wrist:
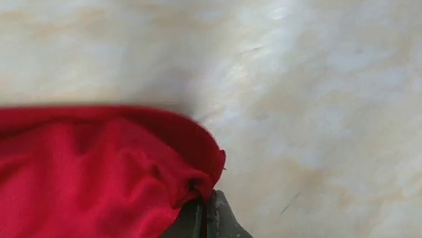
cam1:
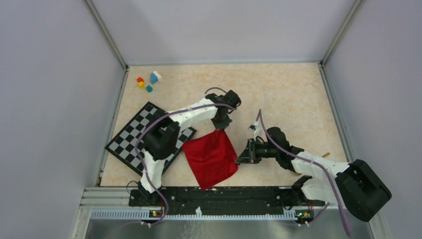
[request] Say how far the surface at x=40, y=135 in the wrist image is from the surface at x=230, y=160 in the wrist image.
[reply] 3.4 inches
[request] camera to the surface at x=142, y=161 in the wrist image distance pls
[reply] 6.6 inches
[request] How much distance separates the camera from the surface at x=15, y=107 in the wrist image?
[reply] 6.4 inches
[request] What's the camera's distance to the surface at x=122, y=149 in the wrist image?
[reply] 6.6 inches
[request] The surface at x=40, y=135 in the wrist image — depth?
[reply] 6.6 inches
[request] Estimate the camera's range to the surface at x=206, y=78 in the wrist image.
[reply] 6.6 inches
